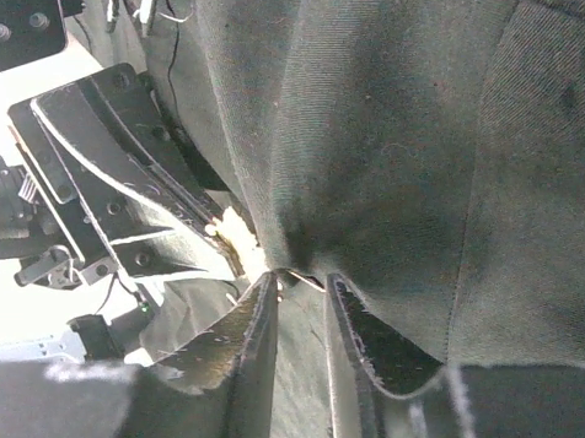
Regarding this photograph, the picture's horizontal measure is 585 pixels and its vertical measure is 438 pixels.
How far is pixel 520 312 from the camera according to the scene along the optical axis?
0.14 metres

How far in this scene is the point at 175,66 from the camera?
236 millimetres

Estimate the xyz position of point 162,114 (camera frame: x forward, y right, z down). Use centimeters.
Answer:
(27.0, -7.2, -5.8)

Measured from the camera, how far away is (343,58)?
0.13 meters

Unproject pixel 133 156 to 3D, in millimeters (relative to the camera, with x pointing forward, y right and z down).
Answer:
(227, -75, -29)

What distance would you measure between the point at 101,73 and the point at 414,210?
0.560 ft

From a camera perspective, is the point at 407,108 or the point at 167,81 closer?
the point at 407,108

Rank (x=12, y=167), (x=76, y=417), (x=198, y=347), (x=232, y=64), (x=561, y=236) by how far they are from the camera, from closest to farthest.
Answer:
(x=76, y=417)
(x=198, y=347)
(x=561, y=236)
(x=232, y=64)
(x=12, y=167)

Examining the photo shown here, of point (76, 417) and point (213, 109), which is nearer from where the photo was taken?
point (76, 417)

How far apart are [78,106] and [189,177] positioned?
0.06 metres

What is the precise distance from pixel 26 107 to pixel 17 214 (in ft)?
0.29

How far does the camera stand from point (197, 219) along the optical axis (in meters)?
0.21

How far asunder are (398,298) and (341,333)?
6.7 cm

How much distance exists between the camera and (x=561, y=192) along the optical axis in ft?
0.36

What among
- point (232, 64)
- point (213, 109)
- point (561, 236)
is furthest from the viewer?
point (213, 109)

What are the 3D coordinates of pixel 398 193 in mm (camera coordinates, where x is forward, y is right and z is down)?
(146, 32, -8)

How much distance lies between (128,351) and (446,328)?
2.114 feet

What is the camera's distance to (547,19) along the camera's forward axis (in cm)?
9.0

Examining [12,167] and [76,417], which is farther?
[12,167]

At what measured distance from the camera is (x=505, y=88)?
0.10 metres

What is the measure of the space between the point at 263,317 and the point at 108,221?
15.1 centimetres

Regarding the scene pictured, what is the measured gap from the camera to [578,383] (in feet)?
0.11

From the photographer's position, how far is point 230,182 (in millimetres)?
252
